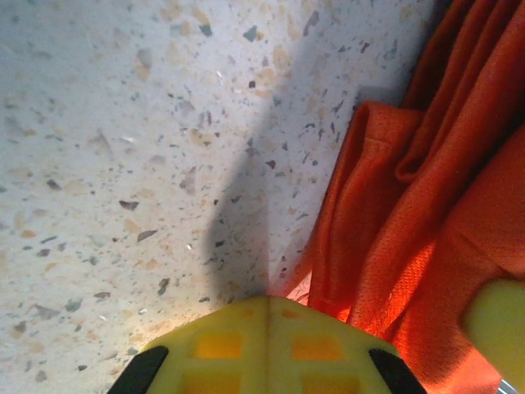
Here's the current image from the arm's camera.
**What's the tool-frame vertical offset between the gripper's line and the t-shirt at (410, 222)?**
1.3 inches up

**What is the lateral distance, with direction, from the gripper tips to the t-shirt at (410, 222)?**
1.3 inches right

